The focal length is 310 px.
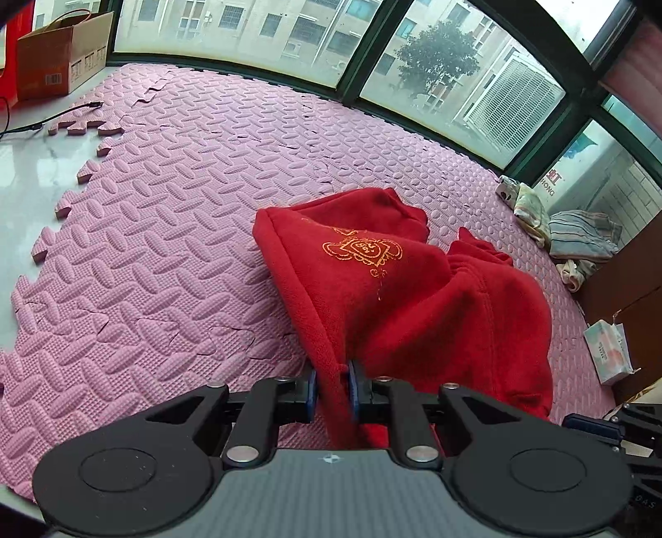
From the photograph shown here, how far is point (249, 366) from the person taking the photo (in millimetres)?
206

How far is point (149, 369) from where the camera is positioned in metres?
0.17

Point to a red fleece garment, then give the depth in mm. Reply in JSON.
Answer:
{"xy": [393, 298], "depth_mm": 197}

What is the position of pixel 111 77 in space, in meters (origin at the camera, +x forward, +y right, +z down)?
(0.360, -0.422, -0.409)

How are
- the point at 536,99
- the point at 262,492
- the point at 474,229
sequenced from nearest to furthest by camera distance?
the point at 262,492 < the point at 474,229 < the point at 536,99

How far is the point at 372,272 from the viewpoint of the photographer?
19.1 cm

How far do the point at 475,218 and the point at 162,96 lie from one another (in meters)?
0.59

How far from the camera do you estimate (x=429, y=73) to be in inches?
23.43

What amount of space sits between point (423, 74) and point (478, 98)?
0.18 metres

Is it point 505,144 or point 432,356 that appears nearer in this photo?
point 432,356

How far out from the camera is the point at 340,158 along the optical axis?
17.26 inches

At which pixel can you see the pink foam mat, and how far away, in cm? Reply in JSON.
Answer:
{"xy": [166, 198], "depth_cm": 26.3}

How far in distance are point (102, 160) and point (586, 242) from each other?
36.40 inches

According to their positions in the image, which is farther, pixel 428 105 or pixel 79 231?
pixel 428 105

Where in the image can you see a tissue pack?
(608, 352)

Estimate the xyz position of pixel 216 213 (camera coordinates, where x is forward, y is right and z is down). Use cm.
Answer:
(27.8, -11.3, -7.6)

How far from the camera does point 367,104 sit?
64.6 cm

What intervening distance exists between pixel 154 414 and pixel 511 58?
953 millimetres

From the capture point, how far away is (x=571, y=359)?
0.40m

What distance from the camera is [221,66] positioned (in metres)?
0.51
